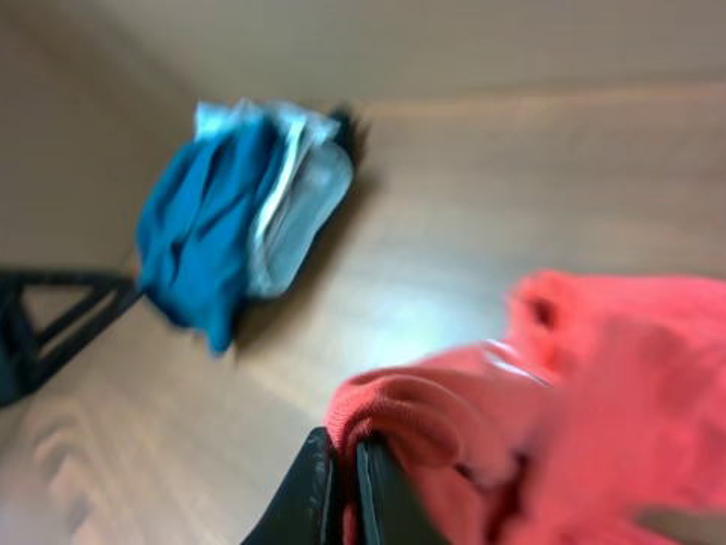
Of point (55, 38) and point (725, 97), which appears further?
point (55, 38)

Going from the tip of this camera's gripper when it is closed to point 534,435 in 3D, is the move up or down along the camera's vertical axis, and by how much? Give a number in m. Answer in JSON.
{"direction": "down", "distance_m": 0.053}

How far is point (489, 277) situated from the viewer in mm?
414

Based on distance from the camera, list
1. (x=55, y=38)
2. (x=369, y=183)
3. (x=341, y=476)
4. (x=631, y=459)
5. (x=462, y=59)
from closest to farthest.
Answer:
(x=341, y=476) < (x=631, y=459) < (x=462, y=59) < (x=369, y=183) < (x=55, y=38)

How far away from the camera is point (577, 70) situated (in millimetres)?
443

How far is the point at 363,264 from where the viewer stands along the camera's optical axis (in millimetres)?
511

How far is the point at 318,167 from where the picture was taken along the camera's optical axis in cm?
55.7

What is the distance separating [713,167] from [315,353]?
1.189ft

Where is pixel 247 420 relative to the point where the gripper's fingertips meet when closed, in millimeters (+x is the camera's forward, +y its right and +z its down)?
(402, -116, 115)

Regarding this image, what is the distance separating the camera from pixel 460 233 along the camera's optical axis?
456 millimetres

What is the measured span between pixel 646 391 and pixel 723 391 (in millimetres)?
35

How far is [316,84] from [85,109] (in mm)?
418

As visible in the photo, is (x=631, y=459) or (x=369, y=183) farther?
(x=369, y=183)

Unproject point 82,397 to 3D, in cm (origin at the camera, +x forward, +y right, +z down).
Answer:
(71.7, -41.6, 18.5)

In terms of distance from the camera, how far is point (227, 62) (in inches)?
28.88

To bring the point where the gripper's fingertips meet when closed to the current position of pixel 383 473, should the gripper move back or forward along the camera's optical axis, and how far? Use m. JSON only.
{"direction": "back", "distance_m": 0.023}

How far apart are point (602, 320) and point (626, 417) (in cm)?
5.8

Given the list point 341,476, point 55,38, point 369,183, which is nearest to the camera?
point 341,476

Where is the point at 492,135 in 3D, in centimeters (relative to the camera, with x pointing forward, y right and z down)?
(49.3, 13.0, -13.7)

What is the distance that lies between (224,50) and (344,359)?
50.2cm

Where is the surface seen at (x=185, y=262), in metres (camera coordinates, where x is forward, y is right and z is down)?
(0.532, -0.194, -0.011)

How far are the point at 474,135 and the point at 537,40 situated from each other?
107mm

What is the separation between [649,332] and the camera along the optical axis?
28.2 centimetres

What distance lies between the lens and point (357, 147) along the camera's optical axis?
61.9cm

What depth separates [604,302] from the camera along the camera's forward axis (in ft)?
1.007

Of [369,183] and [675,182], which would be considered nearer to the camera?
[675,182]

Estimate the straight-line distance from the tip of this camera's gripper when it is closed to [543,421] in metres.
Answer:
0.205
